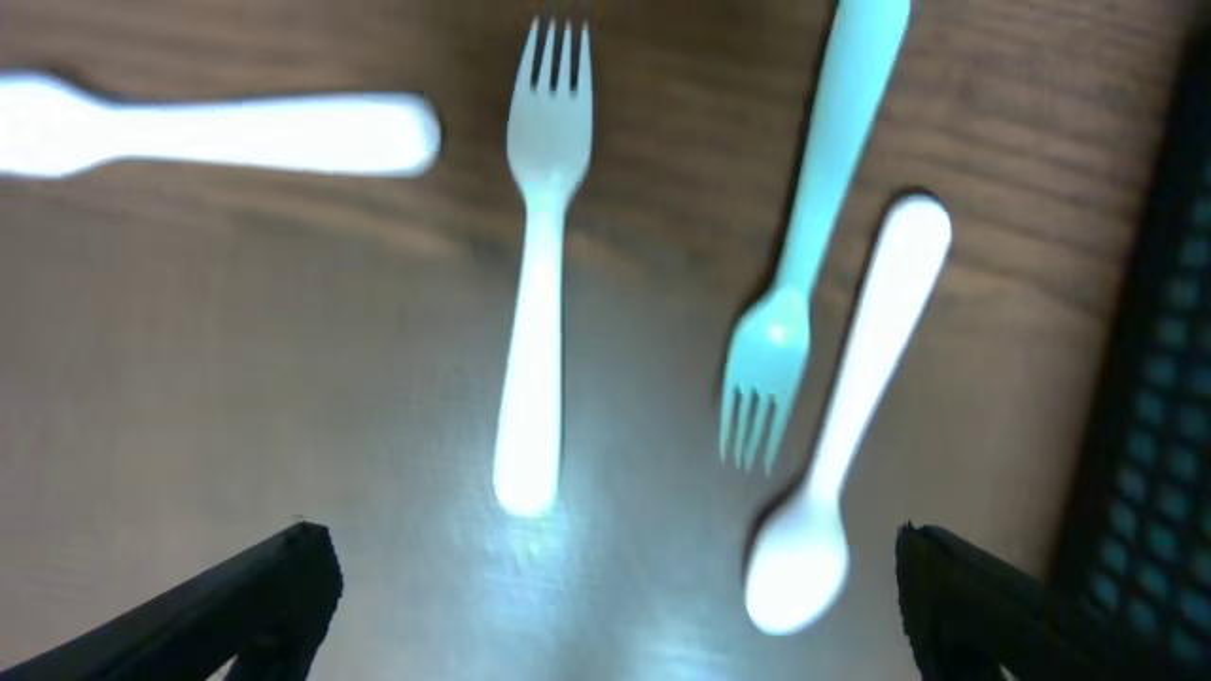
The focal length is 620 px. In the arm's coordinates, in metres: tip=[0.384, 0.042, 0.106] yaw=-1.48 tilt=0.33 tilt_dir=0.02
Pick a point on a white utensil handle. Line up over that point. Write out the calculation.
White utensil handle: pixel (526, 428)
Going straight down, the gripper lands at: (599, 396)
Offset right in the picture ≈ -0.025 m
Offset up in the picture ≈ -0.011 m
Picture right, in the arm's axes = (cos(yaw), sin(yaw)) = (cos(-1.48), sin(-1.48)) = (0.091, -0.996)
Picture up, in the arm's axes = (-sin(yaw), cos(yaw)) = (0.996, 0.091)
Move = offset right * picture right + offset up * picture up = -0.025 * (0.091, -0.996) + (-0.011) * (0.996, 0.091) = (-0.013, 0.024) m
Goal = tip + move = (0.384, 0.042) + (-0.013, 0.024) = (0.371, 0.066) m
Length of the move = sqrt((-0.013)^2 + 0.024^2) = 0.027 m
Already lined up (within 0.02 m)? 0.027 >= 0.02, so no
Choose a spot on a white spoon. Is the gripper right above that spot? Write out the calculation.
White spoon: pixel (801, 551)
Going straight down, the gripper lands at: (599, 396)
Offset right in the picture ≈ 0.070 m
Offset up in the picture ≈ -0.055 m
Picture right, in the arm's axes = (cos(yaw), sin(yaw)) = (cos(-1.48), sin(-1.48)) = (0.091, -0.996)
Picture up, in the arm's axes = (-sin(yaw), cos(yaw)) = (0.996, 0.091)
Move = offset right * picture right + offset up * picture up = 0.070 * (0.091, -0.996) + (-0.055) * (0.996, 0.091) = (-0.048, -0.075) m
Goal = tip + move = (0.384, 0.042) + (-0.048, -0.075) = (0.336, -0.033) m
Length of the move = sqrt((-0.048)^2 + (-0.075)^2) = 0.089 m
Lined up (within 0.02 m)? 0.089 >= 0.02, so no
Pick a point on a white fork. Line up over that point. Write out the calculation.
White fork: pixel (553, 110)
Going straight down, the gripper lands at: (599, 396)
Offset right in the picture ≈ -0.016 m
Offset up in the picture ≈ 0.093 m
Picture right, in the arm's axes = (cos(yaw), sin(yaw)) = (cos(-1.48), sin(-1.48)) = (0.091, -0.996)
Picture up, in the arm's axes = (-sin(yaw), cos(yaw)) = (0.996, 0.091)
Move = offset right * picture right + offset up * picture up = -0.016 * (0.091, -0.996) + 0.093 * (0.996, 0.091) = (0.091, 0.024) m
Goal = tip + move = (0.384, 0.042) + (0.091, 0.024) = (0.475, 0.066) m
Length of the move = sqrt(0.091^2 + 0.024^2) = 0.094 m
Already lined up (within 0.02 m)? 0.094 >= 0.02, so no
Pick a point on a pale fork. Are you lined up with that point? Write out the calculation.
Pale fork: pixel (771, 337)
Going straight down, the gripper lands at: (599, 396)
Offset right in the picture ≈ 0.056 m
Offset up in the picture ≈ 0.022 m
Picture right, in the arm's axes = (cos(yaw), sin(yaw)) = (cos(-1.48), sin(-1.48)) = (0.091, -0.996)
Picture up, in the arm's axes = (-sin(yaw), cos(yaw)) = (0.996, 0.091)
Move = offset right * picture right + offset up * picture up = 0.056 * (0.091, -0.996) + 0.022 * (0.996, 0.091) = (0.027, -0.054) m
Goal = tip + move = (0.384, 0.042) + (0.027, -0.054) = (0.411, -0.012) m
Length of the move = sqrt(0.027^2 + (-0.054)^2) = 0.060 m
Lined up (within 0.02 m)? 0.060 >= 0.02, so no
